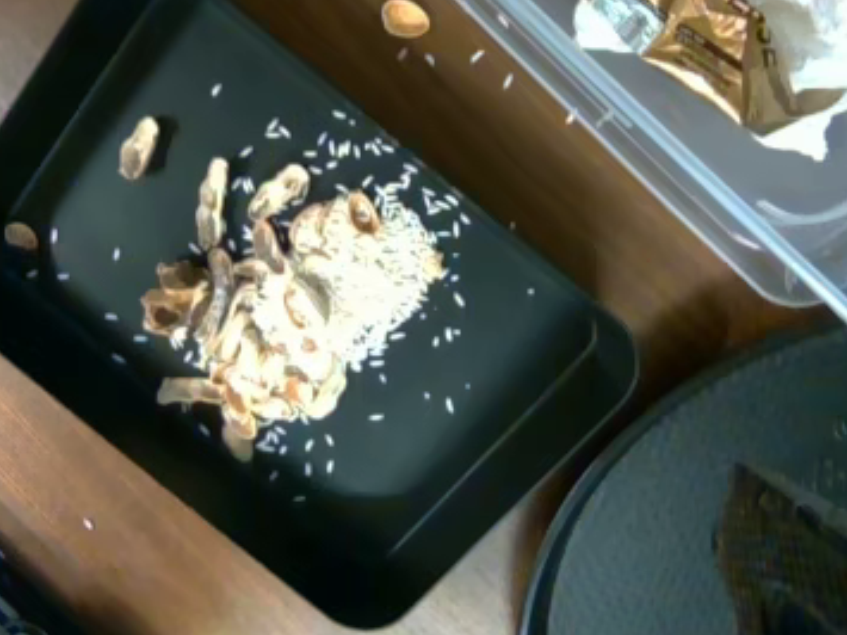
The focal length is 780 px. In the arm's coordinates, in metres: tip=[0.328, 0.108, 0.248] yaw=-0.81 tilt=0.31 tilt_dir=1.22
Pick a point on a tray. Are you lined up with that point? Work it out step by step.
Tray: at (359, 523)
Going straight down, the gripper lands at: (427, 213)
Gap right in the picture ≈ -0.029 m
Gap up in the picture ≈ -0.156 m
Picture right, in the arm's axes = (cos(yaw), sin(yaw)) = (cos(-0.81), sin(-0.81)) = (0.689, -0.724)
Picture up, in the arm's axes = (-sin(yaw), cos(yaw)) = (0.724, 0.689)
Move = gap right * picture right + gap up * picture up = -0.029 * (0.689, -0.724) + (-0.156) * (0.724, 0.689) = (-0.133, -0.086) m
Goal = tip + move = (0.328, 0.108) + (-0.133, -0.086) = (0.195, 0.022) m
Length of the move = sqrt((-0.133)^2 + (-0.086)^2) = 0.158 m
Lined up (within 0.02 m)? 0.158 >= 0.02, so no
